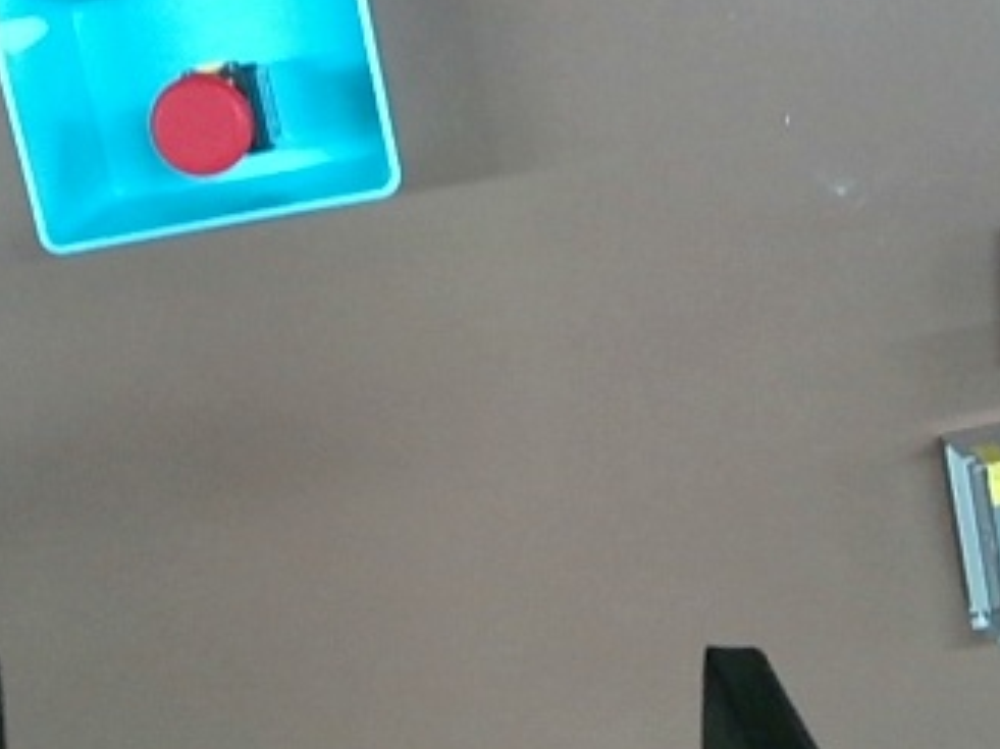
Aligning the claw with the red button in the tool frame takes 8 centimetres left and 8 centimetres up.
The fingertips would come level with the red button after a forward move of 29 centimetres.
